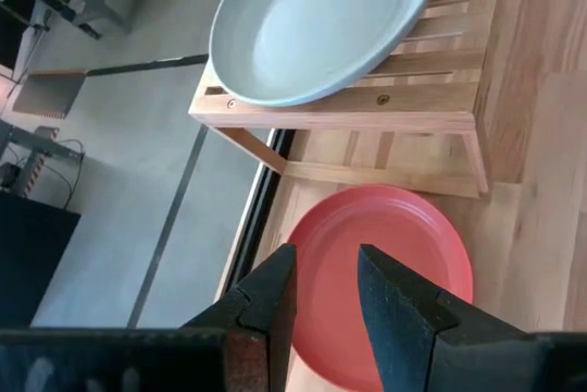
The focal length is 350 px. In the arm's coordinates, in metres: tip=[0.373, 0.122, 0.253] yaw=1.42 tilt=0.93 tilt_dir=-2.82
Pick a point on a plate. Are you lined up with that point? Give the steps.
Plate: pixel (295, 48)
Where the gripper would land, going straight down: (467, 328)
Error right in the picture ≈ -0.066 m
Error up in the picture ≈ 0.208 m
Picture right, in the arm's axes = (cos(yaw), sin(yaw)) = (cos(1.42), sin(1.42)) = (0.150, 0.989)
Picture up, in the arm's axes = (-sin(yaw), cos(yaw)) = (-0.989, 0.150)
Move = error right × picture right + error up × picture up = -0.066 × (0.150, 0.989) + 0.208 × (-0.989, 0.150) = (-0.216, -0.034) m
Goal = tip + move = (0.373, 0.122) + (-0.216, -0.034) = (0.157, 0.088) m
Length of the move = √((-0.216)² + (-0.034)²) = 0.219 m
Lined up (within 0.02 m)? 0.219 ≥ 0.02, so no
